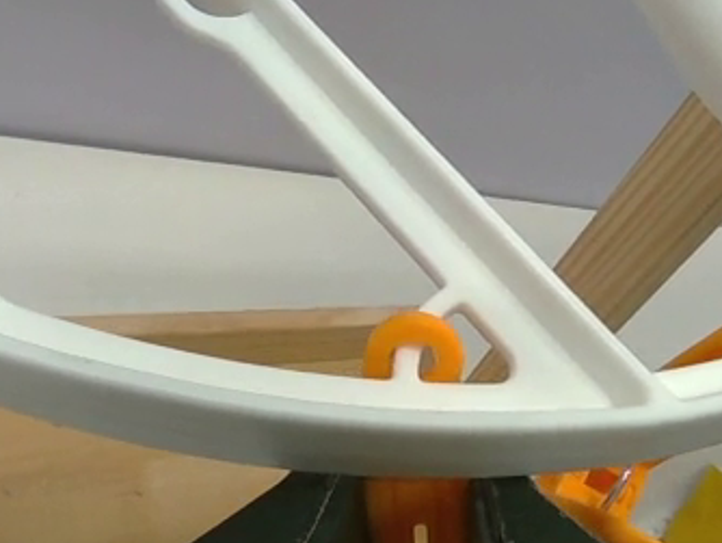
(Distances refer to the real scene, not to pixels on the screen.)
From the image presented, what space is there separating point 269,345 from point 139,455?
111mm

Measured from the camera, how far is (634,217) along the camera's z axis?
38.1 cm

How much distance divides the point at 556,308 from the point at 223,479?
47.1cm

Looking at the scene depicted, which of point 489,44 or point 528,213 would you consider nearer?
point 489,44

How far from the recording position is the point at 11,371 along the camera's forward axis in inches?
3.96

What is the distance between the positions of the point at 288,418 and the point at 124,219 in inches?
23.19

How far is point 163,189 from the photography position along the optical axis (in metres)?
0.693

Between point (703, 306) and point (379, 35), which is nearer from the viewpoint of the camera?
point (379, 35)

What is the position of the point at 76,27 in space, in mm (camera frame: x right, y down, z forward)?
(-190, -163, 607)

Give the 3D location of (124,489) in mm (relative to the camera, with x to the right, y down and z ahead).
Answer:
(-145, 135, 532)

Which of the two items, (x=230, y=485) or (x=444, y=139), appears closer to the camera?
(x=230, y=485)

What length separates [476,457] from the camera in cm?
10.8

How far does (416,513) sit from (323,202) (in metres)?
0.648

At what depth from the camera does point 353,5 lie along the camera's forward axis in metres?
0.614

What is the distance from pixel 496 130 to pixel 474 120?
25mm

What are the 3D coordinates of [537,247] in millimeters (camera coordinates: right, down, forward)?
(165, -22, 786)

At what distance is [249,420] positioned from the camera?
0.102 meters

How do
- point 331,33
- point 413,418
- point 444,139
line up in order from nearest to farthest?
point 413,418 → point 331,33 → point 444,139

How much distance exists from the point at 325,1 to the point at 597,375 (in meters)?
0.535

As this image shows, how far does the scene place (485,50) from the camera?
2.168 ft

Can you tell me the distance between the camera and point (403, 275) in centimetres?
71.4

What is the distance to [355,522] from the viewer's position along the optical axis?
3.71 inches

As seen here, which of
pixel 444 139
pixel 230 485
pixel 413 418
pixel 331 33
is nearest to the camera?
pixel 413 418
